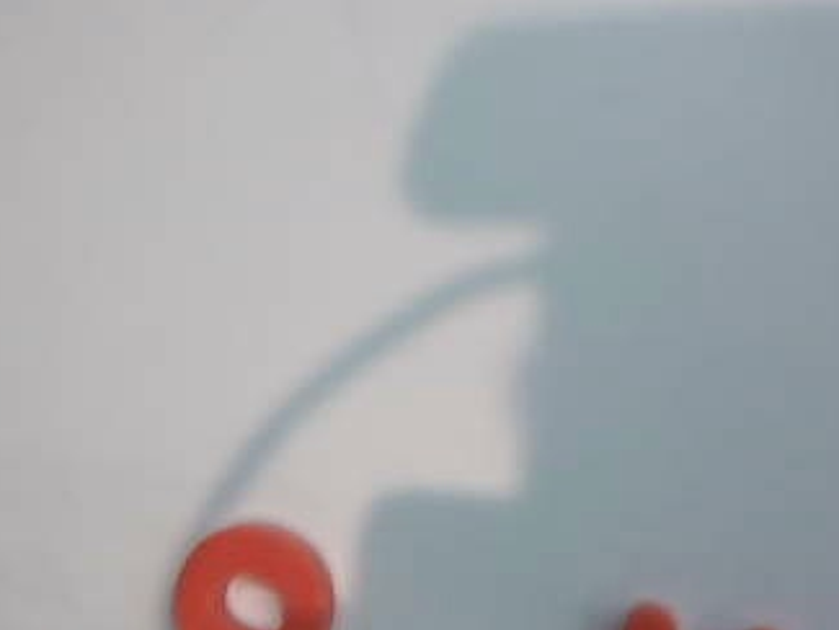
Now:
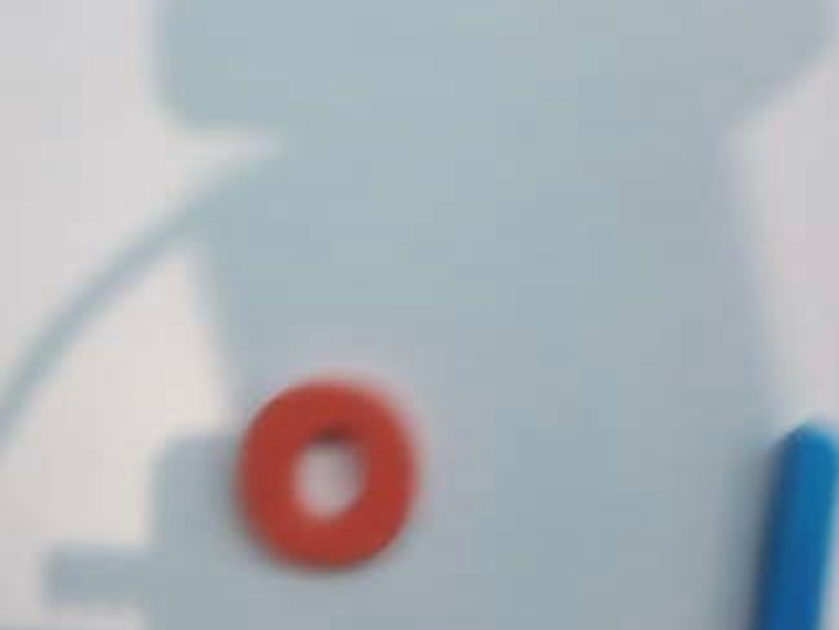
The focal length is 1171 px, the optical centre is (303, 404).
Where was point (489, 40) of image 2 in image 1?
out of view
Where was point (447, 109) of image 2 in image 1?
out of view
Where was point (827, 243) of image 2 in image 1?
out of view
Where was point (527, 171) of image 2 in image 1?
out of view
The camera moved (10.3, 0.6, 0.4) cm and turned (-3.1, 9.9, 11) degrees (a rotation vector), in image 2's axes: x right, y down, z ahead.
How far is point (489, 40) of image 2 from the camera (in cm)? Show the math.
In image 1: out of view, so can't triangulate
Depth: about 15.4 cm
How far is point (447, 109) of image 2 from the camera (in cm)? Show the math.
In image 1: out of view, so can't triangulate
Depth: about 15.5 cm
